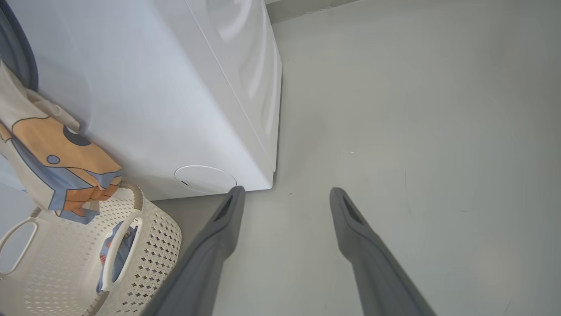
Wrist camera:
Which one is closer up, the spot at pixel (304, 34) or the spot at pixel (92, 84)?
The spot at pixel (92, 84).

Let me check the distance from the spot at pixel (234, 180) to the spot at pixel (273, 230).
0.109 m.

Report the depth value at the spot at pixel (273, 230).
0.372 m.

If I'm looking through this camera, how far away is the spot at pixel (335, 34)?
0.654 m.

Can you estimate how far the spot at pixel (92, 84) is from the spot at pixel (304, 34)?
0.649 m.

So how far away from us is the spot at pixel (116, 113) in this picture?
0.243 m.

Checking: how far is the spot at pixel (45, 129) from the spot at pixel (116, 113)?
0.094 m.

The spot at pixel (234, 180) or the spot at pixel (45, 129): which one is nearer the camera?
The spot at pixel (45, 129).

